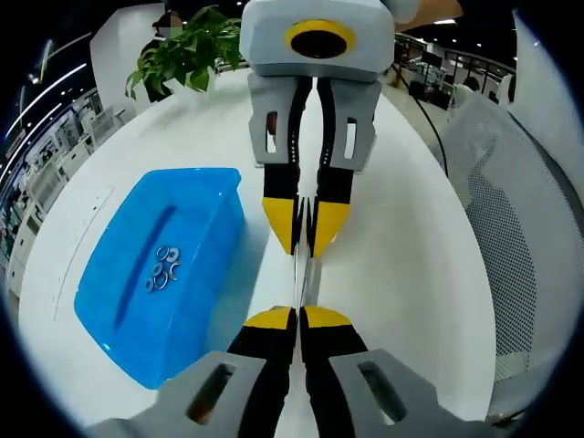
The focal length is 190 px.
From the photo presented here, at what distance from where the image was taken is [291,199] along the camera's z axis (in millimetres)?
121

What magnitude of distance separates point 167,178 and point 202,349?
15.8 cm

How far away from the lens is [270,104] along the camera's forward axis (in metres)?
0.102

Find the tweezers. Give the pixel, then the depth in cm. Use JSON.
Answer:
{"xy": [303, 272], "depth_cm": 14.4}

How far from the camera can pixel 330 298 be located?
130 mm

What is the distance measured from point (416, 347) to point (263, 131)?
0.604ft

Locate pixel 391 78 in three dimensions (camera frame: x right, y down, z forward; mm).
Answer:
(2539, -3796, 3644)

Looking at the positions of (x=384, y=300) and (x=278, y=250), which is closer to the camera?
(x=384, y=300)

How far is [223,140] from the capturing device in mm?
288

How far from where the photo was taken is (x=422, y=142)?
0.941 feet

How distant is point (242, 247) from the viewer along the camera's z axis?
15.9cm

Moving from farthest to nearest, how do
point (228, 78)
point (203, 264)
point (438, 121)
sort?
point (438, 121), point (228, 78), point (203, 264)

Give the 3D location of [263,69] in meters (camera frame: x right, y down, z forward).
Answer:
(-0.018, -0.083, 0.082)

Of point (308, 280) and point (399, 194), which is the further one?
point (399, 194)

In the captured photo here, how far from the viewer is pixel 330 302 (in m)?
0.128

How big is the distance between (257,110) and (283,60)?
0.038 meters

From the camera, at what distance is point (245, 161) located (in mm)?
242

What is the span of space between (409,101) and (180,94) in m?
4.912
